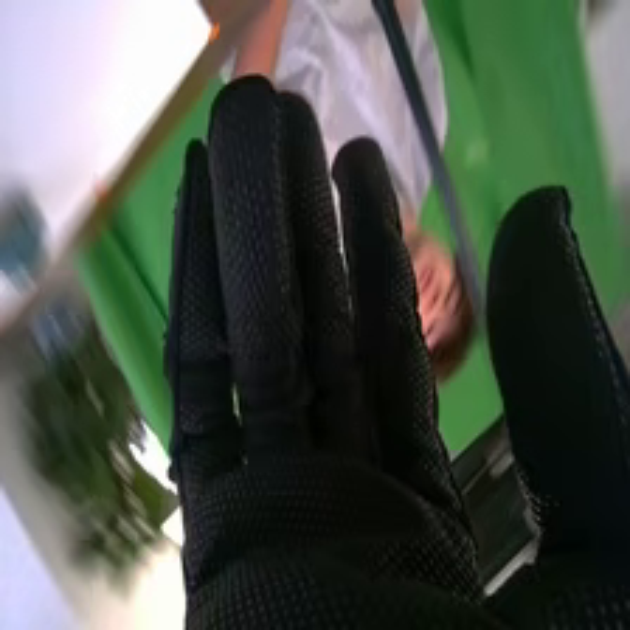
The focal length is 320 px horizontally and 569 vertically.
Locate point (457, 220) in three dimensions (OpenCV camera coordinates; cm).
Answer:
(19.6, -7.3, 44.8)

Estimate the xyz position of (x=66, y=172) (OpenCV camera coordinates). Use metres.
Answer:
(-0.220, -0.069, 0.275)

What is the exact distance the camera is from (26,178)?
0.24 m

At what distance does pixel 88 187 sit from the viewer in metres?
0.31

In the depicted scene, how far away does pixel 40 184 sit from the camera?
0.26 m

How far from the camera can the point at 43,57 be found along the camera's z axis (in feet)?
0.64

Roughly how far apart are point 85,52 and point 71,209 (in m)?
0.14

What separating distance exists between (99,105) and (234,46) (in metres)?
0.16

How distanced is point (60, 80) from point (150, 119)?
0.11m

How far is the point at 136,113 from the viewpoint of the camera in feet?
0.98

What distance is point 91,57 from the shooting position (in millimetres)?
221

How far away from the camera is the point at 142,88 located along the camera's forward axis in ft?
0.93

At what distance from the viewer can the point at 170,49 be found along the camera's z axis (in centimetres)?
28.0

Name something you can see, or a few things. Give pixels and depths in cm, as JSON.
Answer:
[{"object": "small blue-grey flower", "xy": [21, 237], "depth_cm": 25.0}]

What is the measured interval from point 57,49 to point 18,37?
2.3 cm
